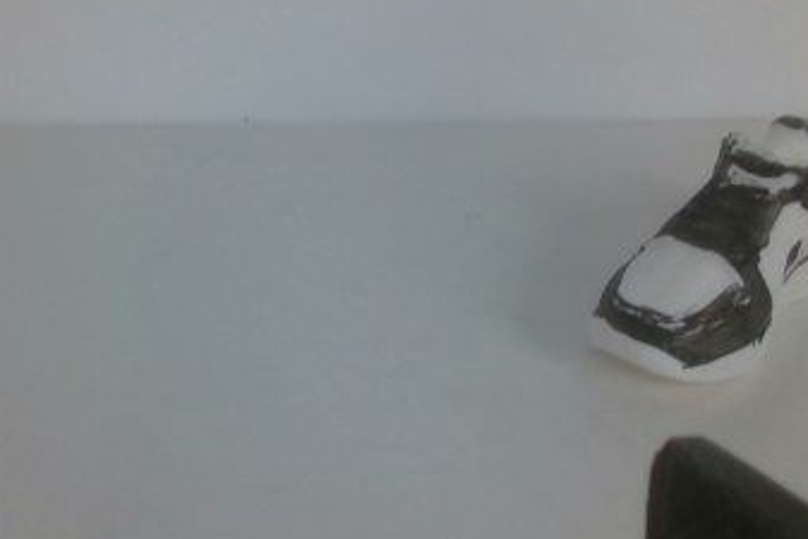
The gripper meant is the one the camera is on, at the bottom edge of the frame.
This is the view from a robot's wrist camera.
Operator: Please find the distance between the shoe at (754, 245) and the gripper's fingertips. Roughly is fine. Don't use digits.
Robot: Three hundred thirty-three millimetres
